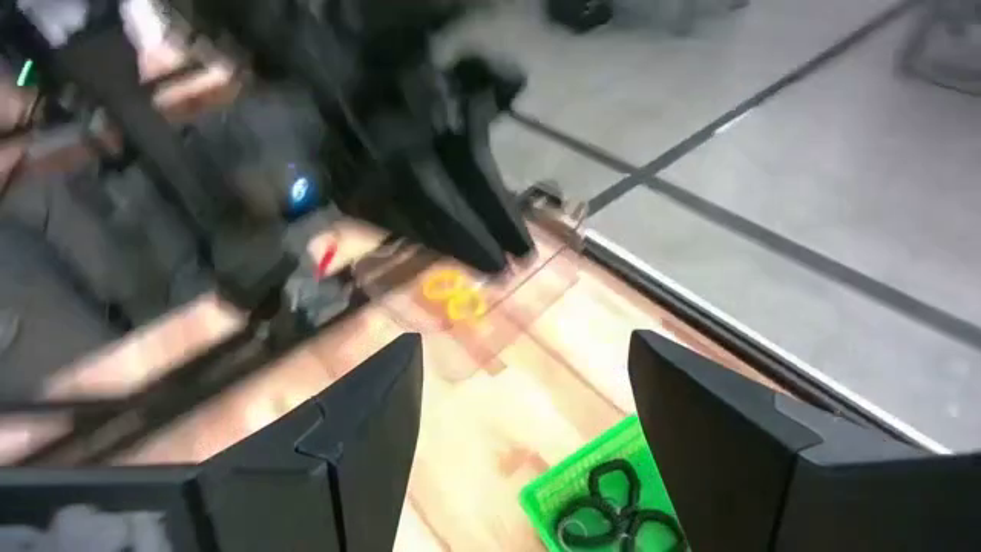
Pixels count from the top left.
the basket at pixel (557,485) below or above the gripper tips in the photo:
below
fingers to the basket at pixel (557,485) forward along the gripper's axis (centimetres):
24.0
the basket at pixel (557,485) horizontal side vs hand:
right
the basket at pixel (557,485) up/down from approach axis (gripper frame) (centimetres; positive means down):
26.5
